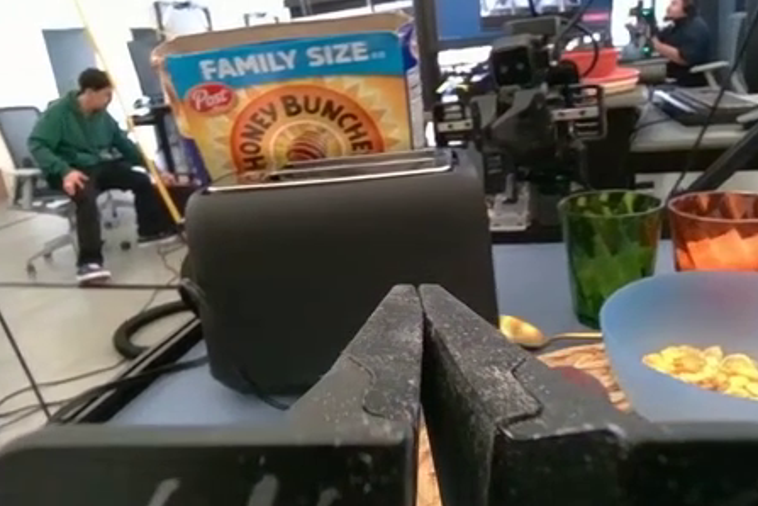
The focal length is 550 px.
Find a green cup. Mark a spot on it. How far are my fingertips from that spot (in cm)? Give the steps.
Where the fingertips would meet: pixel (426, 315), depth ≈ 11.0 cm
Green cup: pixel (611, 219), depth ≈ 45.3 cm
Forward = object depth − fingertip depth = 45.3 − 11.0 = 34.3 cm
Right of the fingertips ≈ 18.5 cm
Down from the fingertips ≈ -1.8 cm
Straight-line distance = √(forward² + right² + down²) = √(34.3² + 18.5² + (-1.8)²) = 39.0 cm
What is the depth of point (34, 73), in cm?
489.3
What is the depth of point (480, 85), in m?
0.63
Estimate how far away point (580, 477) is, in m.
0.04
